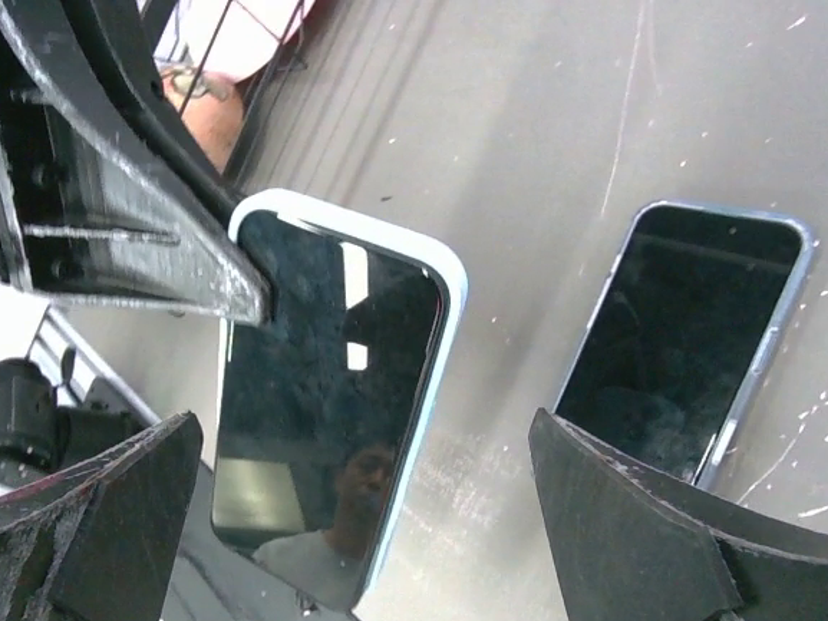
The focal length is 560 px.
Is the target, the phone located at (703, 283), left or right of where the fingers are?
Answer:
right
